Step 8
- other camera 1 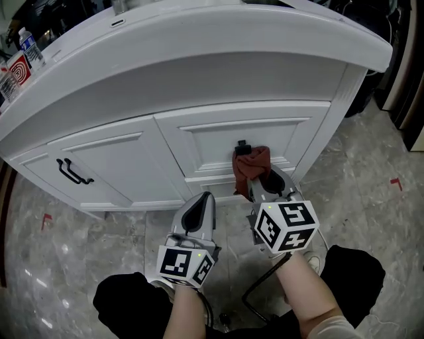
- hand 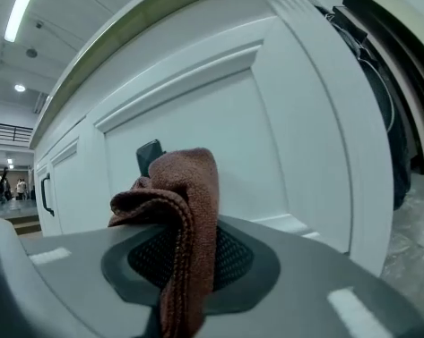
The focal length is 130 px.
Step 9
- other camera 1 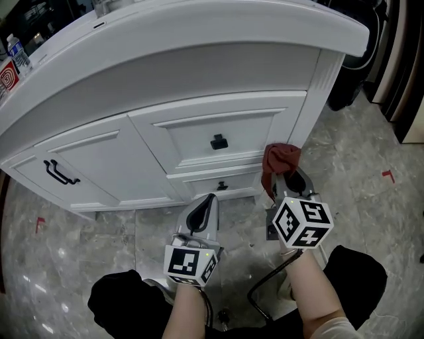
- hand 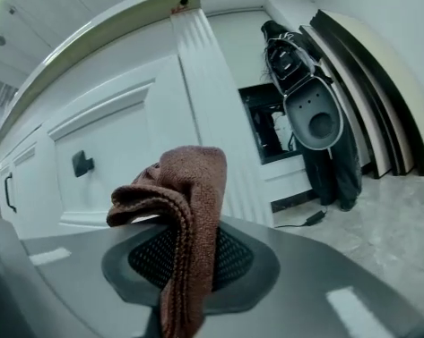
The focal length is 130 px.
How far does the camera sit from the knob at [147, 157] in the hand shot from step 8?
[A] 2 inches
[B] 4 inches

B

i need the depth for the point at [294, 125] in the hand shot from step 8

4 inches

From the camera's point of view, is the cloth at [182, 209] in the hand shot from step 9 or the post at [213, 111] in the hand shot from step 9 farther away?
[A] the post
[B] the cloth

A

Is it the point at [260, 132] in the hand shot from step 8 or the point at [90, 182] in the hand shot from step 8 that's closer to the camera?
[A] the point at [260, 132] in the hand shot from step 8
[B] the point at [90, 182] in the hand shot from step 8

A

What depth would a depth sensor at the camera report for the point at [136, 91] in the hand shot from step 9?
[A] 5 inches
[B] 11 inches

A

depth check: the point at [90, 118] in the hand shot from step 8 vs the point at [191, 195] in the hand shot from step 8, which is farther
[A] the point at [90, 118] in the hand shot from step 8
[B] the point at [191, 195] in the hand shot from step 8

A

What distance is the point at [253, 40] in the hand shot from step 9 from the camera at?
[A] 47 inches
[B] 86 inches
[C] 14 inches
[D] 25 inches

A

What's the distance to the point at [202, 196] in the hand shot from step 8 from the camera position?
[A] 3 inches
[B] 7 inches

A

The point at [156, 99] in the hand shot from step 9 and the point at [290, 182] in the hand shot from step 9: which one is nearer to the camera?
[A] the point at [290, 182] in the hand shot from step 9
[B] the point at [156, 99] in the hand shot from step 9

B

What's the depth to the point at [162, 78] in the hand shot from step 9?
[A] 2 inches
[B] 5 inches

B

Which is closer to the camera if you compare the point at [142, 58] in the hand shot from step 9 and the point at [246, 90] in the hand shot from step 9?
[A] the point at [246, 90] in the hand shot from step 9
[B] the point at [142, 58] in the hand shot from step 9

B

